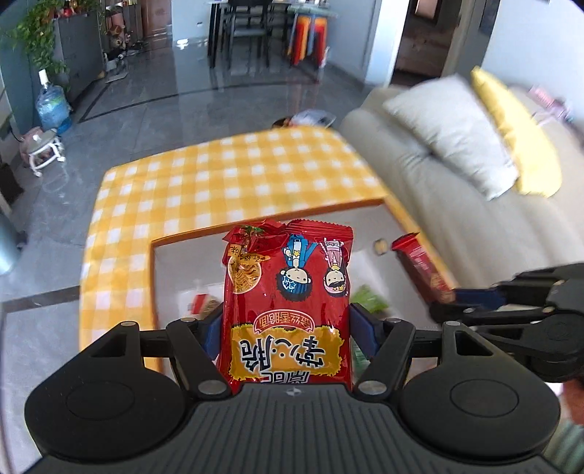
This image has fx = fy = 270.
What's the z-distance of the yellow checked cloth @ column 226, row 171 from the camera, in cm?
52.3 cm
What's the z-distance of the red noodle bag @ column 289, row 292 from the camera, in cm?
13.5 cm
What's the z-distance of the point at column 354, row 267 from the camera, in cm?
40.5 cm
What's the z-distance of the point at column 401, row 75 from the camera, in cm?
256.3 cm
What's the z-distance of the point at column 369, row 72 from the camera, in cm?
192.0 cm
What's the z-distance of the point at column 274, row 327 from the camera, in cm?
12.7 cm
